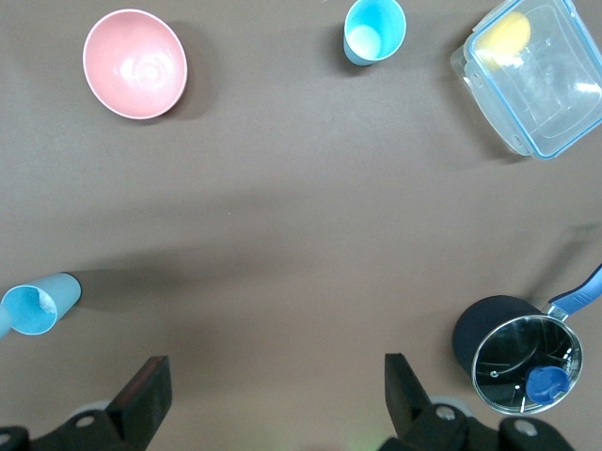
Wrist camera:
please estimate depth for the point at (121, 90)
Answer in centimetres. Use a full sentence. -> Relative to the camera, the point at (121, 90) sits at a depth of 50.8 centimetres.
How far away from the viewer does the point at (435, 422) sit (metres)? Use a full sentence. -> The estimated depth of the point at (435, 422) from the camera is 0.100 metres.
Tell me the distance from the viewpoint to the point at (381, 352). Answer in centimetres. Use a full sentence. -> The camera sees the point at (381, 352) at a depth of 63.8 centimetres.
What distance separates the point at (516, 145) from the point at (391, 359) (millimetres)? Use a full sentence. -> Taking depth into account, the point at (516, 145) and the point at (391, 359) are 491 millimetres apart.
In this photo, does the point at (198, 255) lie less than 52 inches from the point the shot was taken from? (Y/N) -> Y
